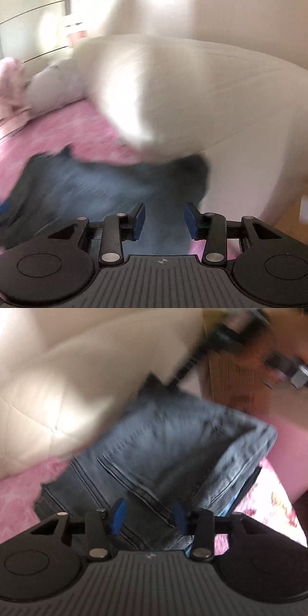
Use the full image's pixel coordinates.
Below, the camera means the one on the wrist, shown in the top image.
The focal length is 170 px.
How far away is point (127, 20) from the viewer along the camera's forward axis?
595 millimetres

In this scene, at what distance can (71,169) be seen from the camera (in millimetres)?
259

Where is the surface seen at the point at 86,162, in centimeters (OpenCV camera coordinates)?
(-10.6, 1.3, 26.6)

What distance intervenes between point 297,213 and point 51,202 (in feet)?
1.015

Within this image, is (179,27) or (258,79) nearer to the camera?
(258,79)

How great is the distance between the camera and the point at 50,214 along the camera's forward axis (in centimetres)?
20.9

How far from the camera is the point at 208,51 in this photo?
0.257m

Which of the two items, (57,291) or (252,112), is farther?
(252,112)

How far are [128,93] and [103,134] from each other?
145 millimetres

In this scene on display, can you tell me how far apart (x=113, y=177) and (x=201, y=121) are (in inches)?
6.20

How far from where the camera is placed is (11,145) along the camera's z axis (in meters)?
0.512

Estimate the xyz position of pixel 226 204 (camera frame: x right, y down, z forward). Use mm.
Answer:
(112, 77, 252)

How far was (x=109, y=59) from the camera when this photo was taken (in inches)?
19.18

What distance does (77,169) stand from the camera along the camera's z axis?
10.21 inches

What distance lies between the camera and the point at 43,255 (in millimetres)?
48

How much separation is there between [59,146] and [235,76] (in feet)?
1.578

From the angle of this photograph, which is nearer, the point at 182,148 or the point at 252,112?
the point at 252,112
